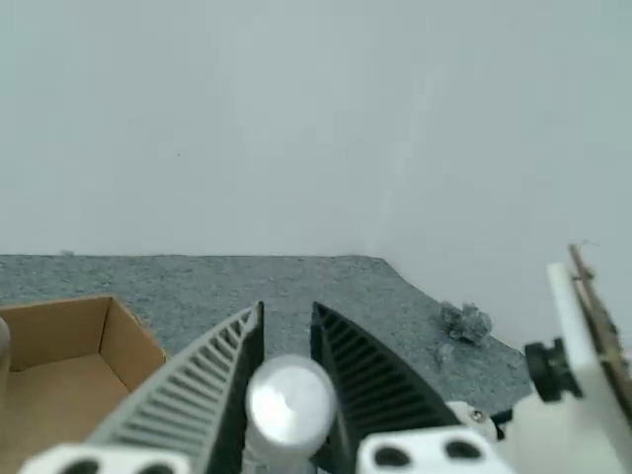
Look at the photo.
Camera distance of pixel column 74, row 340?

Approximately 33.0 centimetres.

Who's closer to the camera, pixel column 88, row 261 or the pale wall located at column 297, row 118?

The closer one is pixel column 88, row 261.

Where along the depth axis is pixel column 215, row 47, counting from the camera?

That's 49.0 centimetres.

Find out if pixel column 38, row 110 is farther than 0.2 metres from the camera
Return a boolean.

True

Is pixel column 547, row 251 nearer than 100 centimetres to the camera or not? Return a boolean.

True

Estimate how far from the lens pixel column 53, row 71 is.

Somewhere near 40.1 centimetres.

